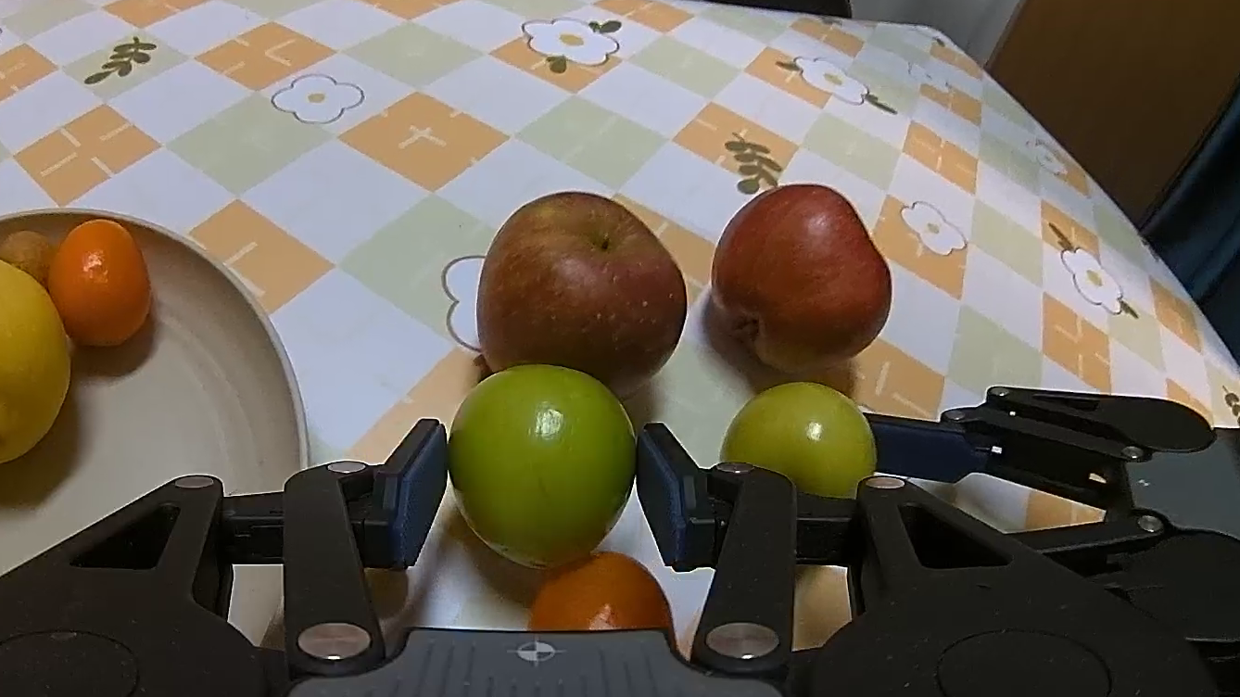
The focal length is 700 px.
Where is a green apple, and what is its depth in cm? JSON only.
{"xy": [543, 462], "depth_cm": 13.8}
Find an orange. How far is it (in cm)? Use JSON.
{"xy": [601, 592], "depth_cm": 14.1}
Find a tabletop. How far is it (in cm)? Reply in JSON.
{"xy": [460, 129], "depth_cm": 31.2}
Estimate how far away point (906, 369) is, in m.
0.258
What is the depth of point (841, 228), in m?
0.216
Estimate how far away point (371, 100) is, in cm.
31.7
